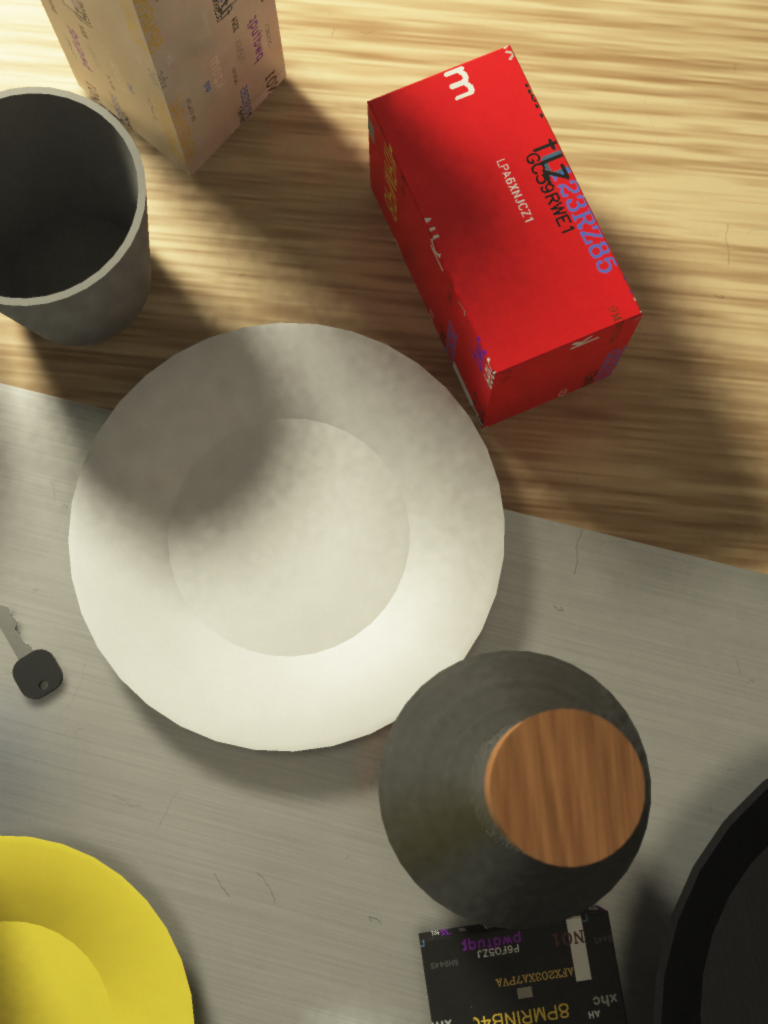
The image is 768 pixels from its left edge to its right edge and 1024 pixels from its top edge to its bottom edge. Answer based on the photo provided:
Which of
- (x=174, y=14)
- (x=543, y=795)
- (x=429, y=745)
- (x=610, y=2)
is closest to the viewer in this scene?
(x=543, y=795)

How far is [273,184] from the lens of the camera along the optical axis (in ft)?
1.990

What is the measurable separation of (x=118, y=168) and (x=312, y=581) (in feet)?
0.622

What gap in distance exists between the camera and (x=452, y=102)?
0.528 meters

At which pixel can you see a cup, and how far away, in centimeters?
(70, 218), 59.9 centimeters

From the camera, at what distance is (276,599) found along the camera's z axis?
0.563m

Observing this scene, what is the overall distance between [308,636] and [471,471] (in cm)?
9.8

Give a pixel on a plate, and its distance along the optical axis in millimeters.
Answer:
[285, 536], 569 millimeters

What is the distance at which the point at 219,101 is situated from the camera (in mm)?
579

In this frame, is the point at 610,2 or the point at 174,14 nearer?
the point at 174,14

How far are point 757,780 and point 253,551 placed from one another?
0.232 meters

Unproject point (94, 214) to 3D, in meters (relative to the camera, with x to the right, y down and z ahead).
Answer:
(-0.131, -0.134, 0.598)

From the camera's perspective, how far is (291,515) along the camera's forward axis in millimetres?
571

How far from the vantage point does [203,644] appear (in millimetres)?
557

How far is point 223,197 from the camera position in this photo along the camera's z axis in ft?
1.986

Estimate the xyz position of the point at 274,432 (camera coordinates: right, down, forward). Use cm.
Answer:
(-4.8, -3.5, 57.8)

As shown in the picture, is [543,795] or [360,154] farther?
[360,154]

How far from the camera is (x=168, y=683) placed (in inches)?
21.51

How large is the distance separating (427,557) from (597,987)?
0.183 metres
